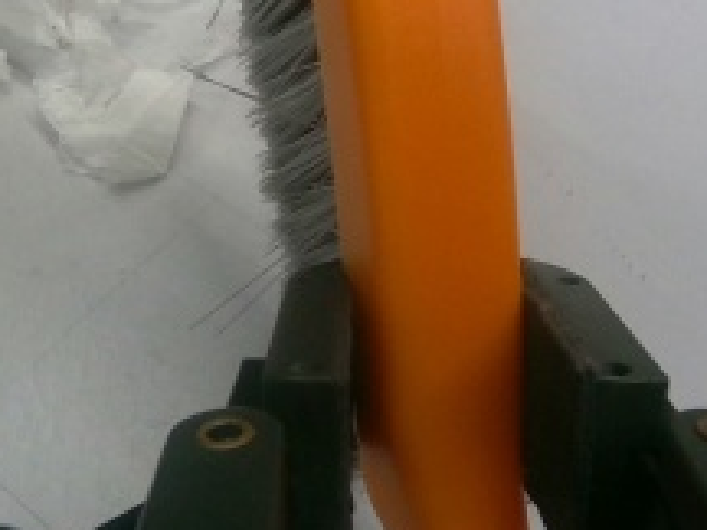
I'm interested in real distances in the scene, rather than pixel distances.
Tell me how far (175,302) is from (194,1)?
0.394 feet

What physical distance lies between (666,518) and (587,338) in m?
0.020

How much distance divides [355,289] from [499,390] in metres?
0.023

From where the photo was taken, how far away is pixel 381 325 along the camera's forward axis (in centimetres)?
9.1

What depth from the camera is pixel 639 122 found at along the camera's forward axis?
23.9cm

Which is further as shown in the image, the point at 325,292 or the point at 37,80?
the point at 37,80

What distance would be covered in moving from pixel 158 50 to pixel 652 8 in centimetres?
18.7

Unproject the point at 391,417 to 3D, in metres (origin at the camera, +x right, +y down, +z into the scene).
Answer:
(0.005, 0.020, 0.092)

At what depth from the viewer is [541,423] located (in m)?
0.085

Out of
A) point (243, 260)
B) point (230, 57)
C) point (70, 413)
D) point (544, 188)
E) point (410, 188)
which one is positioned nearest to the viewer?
point (410, 188)

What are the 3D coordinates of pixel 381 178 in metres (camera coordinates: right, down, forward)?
(0.003, -0.010, 0.087)

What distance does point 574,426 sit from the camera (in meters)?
0.075

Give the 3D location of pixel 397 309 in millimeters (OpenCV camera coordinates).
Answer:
(6, 6, 89)

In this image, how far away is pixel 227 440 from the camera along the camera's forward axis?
72 mm

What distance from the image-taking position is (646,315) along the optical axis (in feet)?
0.642

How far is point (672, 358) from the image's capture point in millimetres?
188

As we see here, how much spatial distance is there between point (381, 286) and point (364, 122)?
20mm

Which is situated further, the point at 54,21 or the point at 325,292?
the point at 54,21

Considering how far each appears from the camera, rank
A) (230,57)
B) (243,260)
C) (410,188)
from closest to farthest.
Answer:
(410,188) < (243,260) < (230,57)

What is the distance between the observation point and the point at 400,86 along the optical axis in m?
0.086

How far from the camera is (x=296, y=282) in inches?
3.91

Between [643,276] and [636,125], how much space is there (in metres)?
0.062
